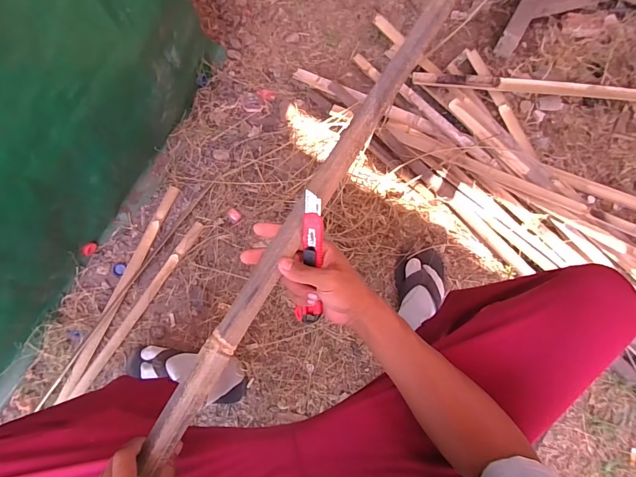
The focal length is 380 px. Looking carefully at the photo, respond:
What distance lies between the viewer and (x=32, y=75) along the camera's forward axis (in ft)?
1.71

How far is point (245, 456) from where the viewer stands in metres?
0.47

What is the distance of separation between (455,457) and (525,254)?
584 mm

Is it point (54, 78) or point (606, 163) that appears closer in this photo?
point (54, 78)

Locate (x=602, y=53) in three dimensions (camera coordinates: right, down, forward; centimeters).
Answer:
(70.6, -45.7, 98.5)

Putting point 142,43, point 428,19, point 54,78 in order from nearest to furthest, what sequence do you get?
point 428,19
point 54,78
point 142,43

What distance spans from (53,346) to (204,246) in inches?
15.38

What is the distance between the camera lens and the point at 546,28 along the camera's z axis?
99.5 cm

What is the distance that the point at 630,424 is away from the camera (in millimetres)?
797

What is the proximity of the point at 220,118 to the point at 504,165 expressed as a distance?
0.70m

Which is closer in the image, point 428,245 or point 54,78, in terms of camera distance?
point 54,78

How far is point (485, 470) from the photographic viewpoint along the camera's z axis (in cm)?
39.0

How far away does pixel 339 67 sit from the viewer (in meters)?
1.04

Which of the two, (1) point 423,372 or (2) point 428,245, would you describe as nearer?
(1) point 423,372

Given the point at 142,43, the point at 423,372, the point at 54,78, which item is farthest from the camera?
the point at 142,43

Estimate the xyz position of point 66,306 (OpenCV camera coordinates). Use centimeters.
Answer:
(-56.7, 15.5, 84.5)

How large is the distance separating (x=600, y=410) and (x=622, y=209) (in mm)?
454

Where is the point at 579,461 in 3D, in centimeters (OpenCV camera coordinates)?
(54.3, 46.4, 78.0)

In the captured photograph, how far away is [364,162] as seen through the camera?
0.94 m

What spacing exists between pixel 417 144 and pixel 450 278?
0.32 metres

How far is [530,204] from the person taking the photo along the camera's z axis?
2.872 feet

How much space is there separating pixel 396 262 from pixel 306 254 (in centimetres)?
49.4

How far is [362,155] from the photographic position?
94.2cm
